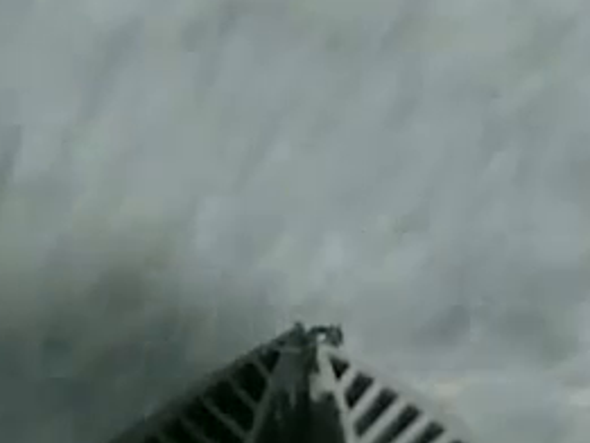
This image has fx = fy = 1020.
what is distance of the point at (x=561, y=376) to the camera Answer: 163 millimeters
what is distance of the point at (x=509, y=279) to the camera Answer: 171 millimeters
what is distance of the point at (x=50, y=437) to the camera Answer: 172 millimeters
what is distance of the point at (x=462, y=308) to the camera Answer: 170 millimeters
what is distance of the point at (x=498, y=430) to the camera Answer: 161 millimeters
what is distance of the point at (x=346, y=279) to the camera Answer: 174 millimeters
